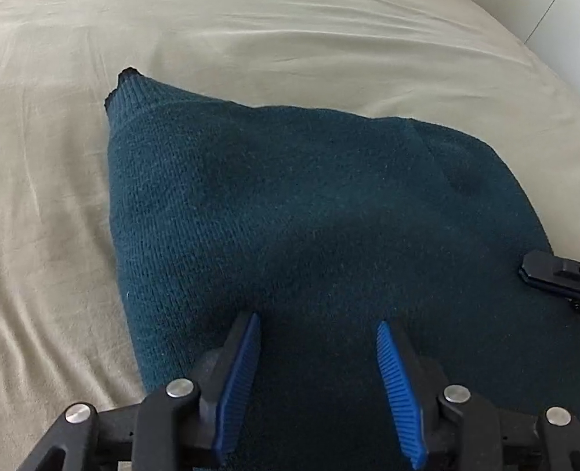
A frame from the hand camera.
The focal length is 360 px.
In this photo, of the point at (297,16) and the point at (344,282), the more distant one is the point at (297,16).
The camera is separated from the point at (11,196) by 14.1 cm.
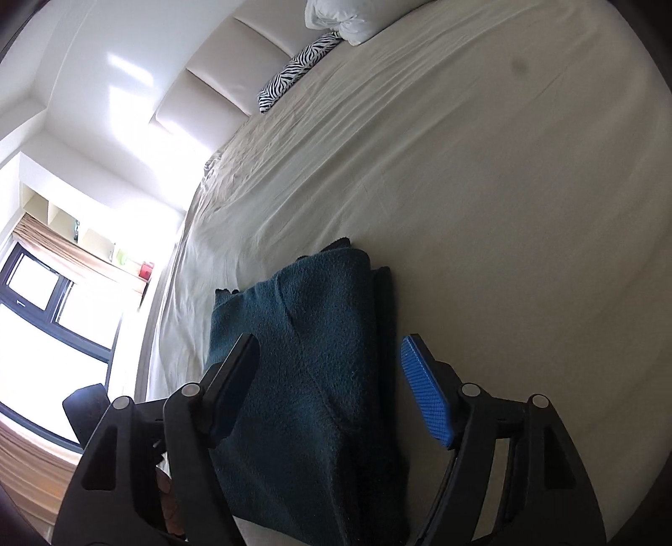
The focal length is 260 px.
In this photo, of the point at (497,266) and the point at (371,294), the more distant one is the point at (371,294).
The camera is separated from the point at (365,319) by 20.2 cm.
